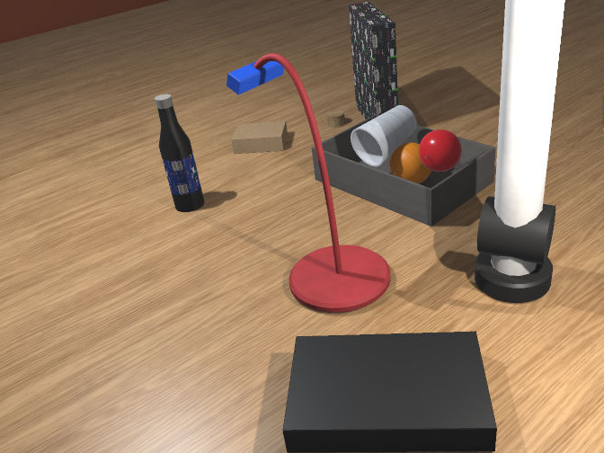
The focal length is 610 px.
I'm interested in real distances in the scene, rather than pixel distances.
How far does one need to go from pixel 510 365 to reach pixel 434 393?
13.9 cm

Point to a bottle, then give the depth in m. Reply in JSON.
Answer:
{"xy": [178, 159], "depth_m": 1.160}

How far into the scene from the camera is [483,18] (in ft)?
7.02

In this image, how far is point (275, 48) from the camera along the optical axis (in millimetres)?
2108

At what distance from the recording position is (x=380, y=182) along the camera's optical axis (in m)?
1.12

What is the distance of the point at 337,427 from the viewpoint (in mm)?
687

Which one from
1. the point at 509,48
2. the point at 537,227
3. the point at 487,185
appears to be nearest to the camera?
the point at 509,48

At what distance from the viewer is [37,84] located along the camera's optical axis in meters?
2.08

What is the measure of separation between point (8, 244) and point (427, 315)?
825 millimetres

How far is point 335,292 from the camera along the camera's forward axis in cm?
92.5

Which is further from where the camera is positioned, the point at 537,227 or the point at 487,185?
the point at 487,185

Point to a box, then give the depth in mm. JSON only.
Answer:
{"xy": [260, 137], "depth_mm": 1399}

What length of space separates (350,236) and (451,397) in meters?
0.43

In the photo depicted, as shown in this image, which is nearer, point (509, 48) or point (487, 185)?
point (509, 48)

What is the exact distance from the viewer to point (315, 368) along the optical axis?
0.77 m

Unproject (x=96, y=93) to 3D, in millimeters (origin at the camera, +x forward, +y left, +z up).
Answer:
(1923, 644, 419)

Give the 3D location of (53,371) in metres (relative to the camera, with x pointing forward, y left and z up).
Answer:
(0.881, 0.356, -0.208)

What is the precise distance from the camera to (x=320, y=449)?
70.6cm

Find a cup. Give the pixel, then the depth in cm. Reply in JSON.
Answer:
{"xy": [385, 133], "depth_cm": 114.2}

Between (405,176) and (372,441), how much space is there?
23.41 inches
